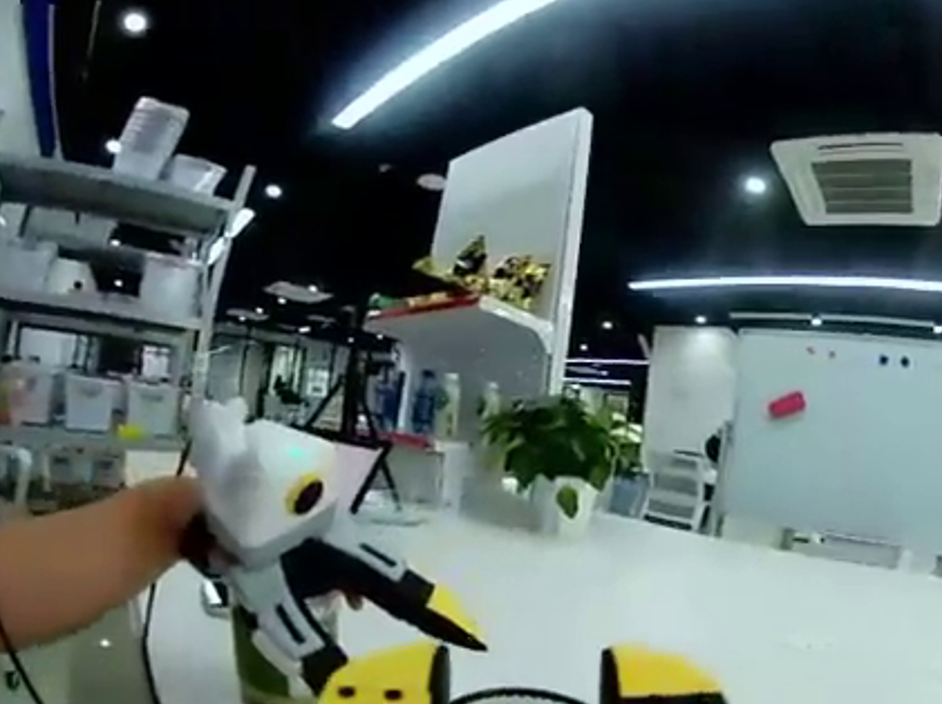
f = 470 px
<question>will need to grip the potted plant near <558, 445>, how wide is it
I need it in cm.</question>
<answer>~25.3 cm.</answer>
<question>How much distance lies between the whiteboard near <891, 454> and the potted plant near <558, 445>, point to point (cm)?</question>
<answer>~95.9 cm.</answer>
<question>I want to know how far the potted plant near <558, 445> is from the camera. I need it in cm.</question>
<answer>~99.4 cm.</answer>
